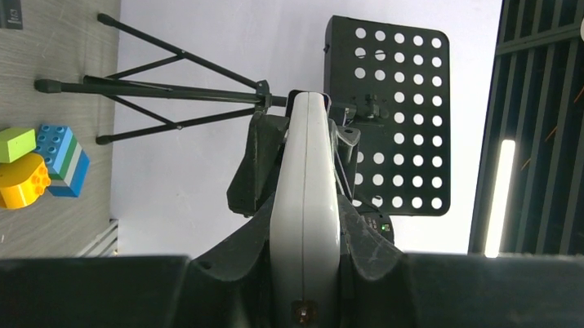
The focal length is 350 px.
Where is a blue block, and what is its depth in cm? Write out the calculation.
Position in the image: (71, 191)
Opposite edges: (59, 196), (89, 164)
Size in the image = √((89 − 59)² + (196 − 164)²) = 44 px
Physical size ≈ 6.3 cm
Depth = focal length × physical size ÷ size in the image = 350 × 6.3 ÷ 44 = 50.1 cm
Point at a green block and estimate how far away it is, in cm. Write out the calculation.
Position in the image: (6, 146)
Opposite edges: (3, 131), (15, 159)
Size in the image = √((15 − 3)² + (159 − 131)²) = 30 px
Physical size ≈ 3.4 cm
Depth = focal length × physical size ÷ size in the image = 350 × 3.4 ÷ 30 = 39.7 cm
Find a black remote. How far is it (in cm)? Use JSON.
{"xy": [8, 14], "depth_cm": 36.8}
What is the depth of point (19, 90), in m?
0.418
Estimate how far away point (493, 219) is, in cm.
248.6
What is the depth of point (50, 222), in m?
0.512
